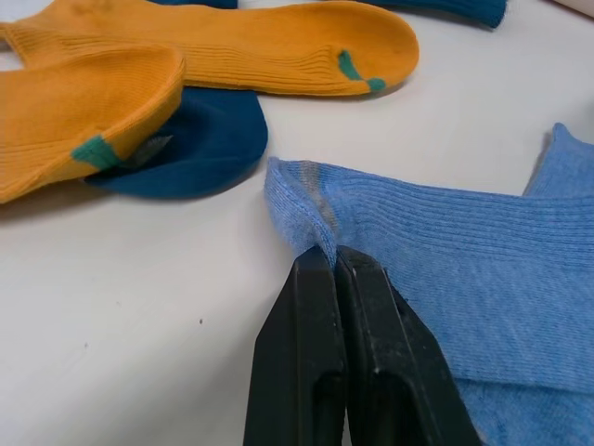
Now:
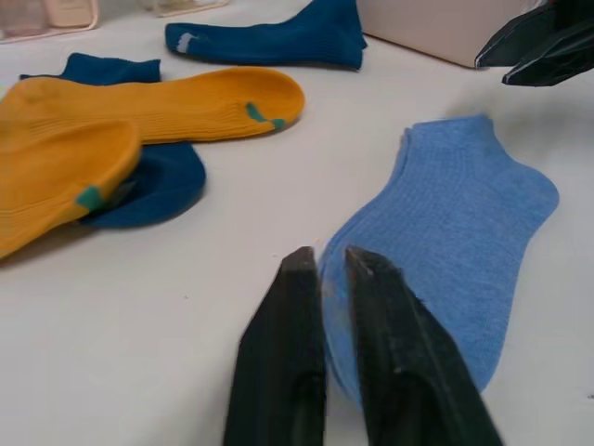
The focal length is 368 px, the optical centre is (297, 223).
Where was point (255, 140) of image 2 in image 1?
[341, 104]
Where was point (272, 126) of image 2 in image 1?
[367, 88]
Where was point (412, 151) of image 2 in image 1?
[565, 159]
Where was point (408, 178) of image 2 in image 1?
[555, 201]
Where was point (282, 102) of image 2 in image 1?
[387, 57]
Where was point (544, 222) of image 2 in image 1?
out of view
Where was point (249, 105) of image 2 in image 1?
[343, 55]
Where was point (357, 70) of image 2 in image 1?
[493, 28]
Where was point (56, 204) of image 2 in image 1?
[61, 152]
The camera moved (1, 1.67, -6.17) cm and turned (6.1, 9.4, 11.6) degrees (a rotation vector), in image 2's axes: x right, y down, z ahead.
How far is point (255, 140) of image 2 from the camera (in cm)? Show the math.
Same point in image 1: (341, 104)
Lens distortion: small
Corrected for the turn = (341, 104) rotated by (-6.1, -9.4, -11.6) degrees = (260, 146)
Disparity in y = 146 - 140 = 6 px, too small to triangulate
Depth ~ 26.4 cm
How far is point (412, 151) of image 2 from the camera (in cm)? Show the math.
Same point in image 1: (565, 159)
Lens distortion: small
Corrected for the turn = (565, 159) rotated by (-6.1, -9.4, -11.6) degrees = (466, 162)
Disparity in x = 466 - 412 = 54 px
Pixels from centre = 466 - 297 = 169 px
Depth = (focal length * move right - pixels from centre * move ahead) / disparity = (368 * 1 - 169 * (-6.17)) / 54 = (368 - (-1042.73)) / 54 = 1410.73 / 54 = 26.1 cm
